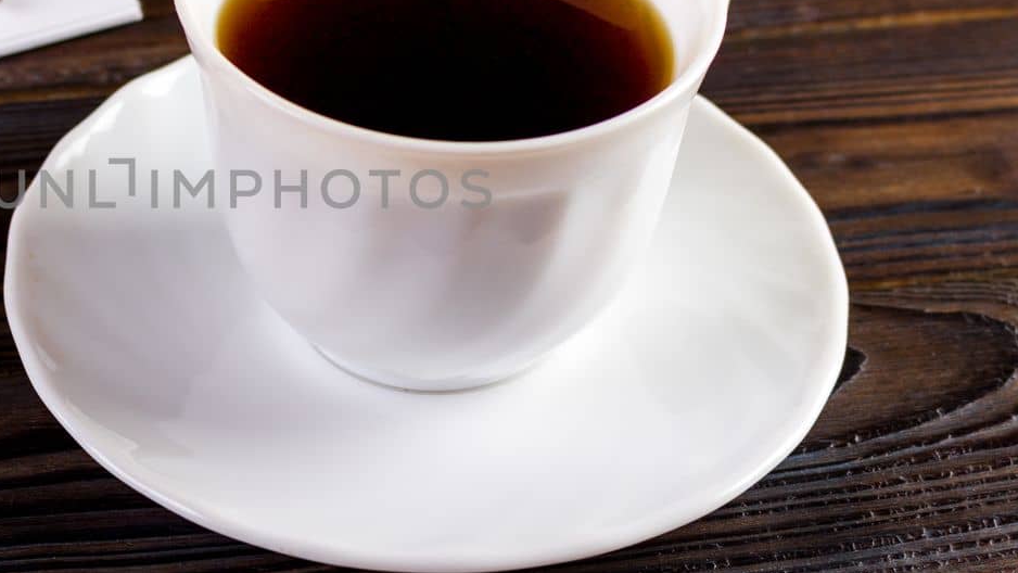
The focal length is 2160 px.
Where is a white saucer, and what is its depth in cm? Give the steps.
Pixel: (420, 455)
Endpoints: (17, 343), (830, 385)
Apparent span = √((830 - 17)² + (385 - 343)²) = 814 px
Actual span ≈ 13.7 cm
Depth = focal length · actual span / apparent span = 2160 · 13.7 / 814 = 36.4 cm
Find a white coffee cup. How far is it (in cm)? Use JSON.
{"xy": [537, 187], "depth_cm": 33.4}
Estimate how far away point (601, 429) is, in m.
0.358
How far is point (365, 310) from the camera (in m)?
0.354
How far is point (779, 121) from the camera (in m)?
0.440
